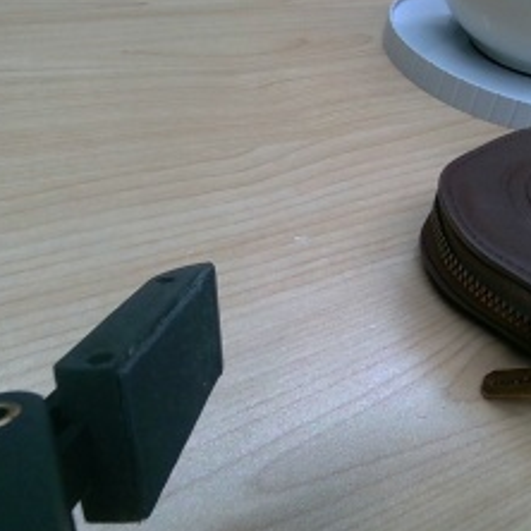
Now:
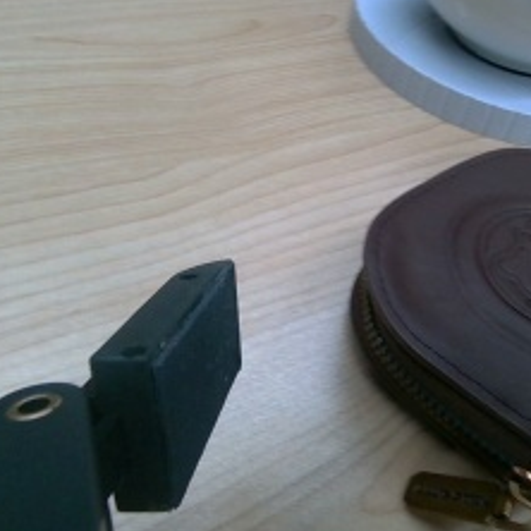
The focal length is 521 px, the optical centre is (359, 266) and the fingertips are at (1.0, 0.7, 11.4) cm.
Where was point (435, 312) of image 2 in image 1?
[502, 234]
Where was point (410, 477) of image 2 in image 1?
[484, 375]
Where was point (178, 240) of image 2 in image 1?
[267, 203]
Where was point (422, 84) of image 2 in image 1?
[454, 85]
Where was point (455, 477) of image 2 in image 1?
[524, 369]
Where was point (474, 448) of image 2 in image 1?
out of view
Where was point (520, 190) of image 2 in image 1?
out of view
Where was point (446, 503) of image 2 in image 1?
[520, 386]
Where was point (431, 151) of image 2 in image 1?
[467, 139]
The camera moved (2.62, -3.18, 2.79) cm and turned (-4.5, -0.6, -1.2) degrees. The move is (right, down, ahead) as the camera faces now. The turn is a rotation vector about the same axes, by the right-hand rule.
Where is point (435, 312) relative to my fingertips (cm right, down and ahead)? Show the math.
In image 1: (502, 234)
Lens distortion: small
Corrected for the turn = (502, 234) rotated by (4.5, 0.6, 1.2) degrees = (510, 196)
Disparity in y = 196 - 312 = -116 px
Pixels from centre = 196 - 266 = -70 px
Depth = (focal length · move down - pixels from centre · move ahead) / disparity = (521 · (-3.18) - (-70) · 2.79) / (-116) = (-1656.78 - (-195.3)) / (-116) = -1461.48 / (-116) = 12.6 cm
Right of the camera = (x - centre x) · depth / focal length = (435 - 359) · 12.6 / 521 = 1.8 cm
Down from the camera = (y - centre y) · depth / focal length = (312 - 266) · 12.6 / 521 = 1.1 cm
From the fingertips = (right, down, depth) - fingertips = (1.8, 1.1, 12.6) - (1.0, 0.7, 11.4) = (0.8, 0.4, 1.2) cm
If I closed now, would that point be between the fingertips? maybe
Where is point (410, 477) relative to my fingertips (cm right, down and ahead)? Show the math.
In image 1: (484, 375)
Lens distortion: small
Corrected for the turn = (484, 375) rotated by (4.5, 0.6, 1.2) degrees = (486, 336)
Disparity in y = 336 - 477 = -141 px
Pixels from centre = 336 - 266 = 70 px
Depth = (focal length · move down - pixels from centre · move ahead) / disparity = (521 · (-3.18) - 70 · 2.79) / (-141) = (-1656.78 - 195.3) / (-141) = -1852.08 / (-141) = 13.1 cm
Right of the camera = (x - centre x) · depth / focal length = (410 - 359) · 13.1 / 521 = 1.3 cm
Down from the camera = (y - centre y) · depth / focal length = (477 - 266) · 13.1 / 521 = 5.3 cm
From the fingertips = (right, down, depth) - fingertips = (1.3, 5.3, 13.1) - (1.0, 0.7, 11.4) = (0.3, 4.6, 1.7) cm
If I closed now, would that point be between the fingertips? no
